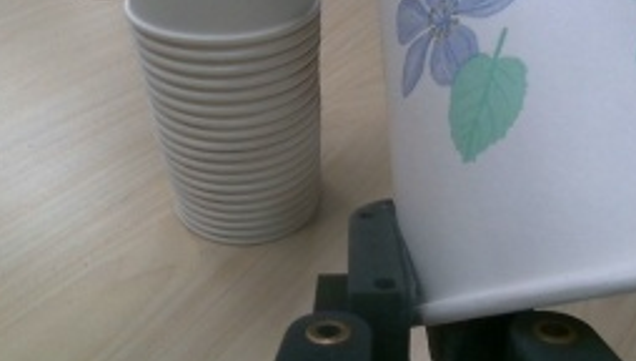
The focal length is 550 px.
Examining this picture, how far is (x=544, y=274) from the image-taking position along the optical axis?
0.232ft

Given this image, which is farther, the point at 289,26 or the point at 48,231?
the point at 48,231

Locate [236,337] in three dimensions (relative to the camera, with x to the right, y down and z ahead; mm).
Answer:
(-32, 62, 214)

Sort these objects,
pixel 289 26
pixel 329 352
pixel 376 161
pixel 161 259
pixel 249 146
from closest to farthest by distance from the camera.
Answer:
pixel 329 352, pixel 289 26, pixel 249 146, pixel 161 259, pixel 376 161

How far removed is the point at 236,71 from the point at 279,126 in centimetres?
3.2

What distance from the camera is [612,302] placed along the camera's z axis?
0.740 ft

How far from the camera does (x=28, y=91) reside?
0.35 m

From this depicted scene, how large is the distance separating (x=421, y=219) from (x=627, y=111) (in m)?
0.04

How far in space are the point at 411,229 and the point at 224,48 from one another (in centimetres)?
11.9

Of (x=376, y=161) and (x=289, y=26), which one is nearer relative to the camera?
(x=289, y=26)

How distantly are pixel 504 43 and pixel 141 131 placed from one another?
27.0 cm

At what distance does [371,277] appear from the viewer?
3.16 inches

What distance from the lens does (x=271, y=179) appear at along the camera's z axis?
0.760 feet

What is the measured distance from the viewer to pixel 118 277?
9.38 inches

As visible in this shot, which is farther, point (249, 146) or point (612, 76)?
point (249, 146)

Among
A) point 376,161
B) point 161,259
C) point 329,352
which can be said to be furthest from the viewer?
point 376,161

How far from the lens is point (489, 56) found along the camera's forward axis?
0.272ft

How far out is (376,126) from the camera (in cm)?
32.3

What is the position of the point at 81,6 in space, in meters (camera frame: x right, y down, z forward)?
(-0.186, -0.137, 0.451)

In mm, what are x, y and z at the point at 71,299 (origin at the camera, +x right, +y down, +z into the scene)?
(-101, 49, 229)

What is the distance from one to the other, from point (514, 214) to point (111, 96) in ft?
1.04

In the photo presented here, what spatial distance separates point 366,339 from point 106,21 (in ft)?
1.38

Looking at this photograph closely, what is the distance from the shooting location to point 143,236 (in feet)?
0.84
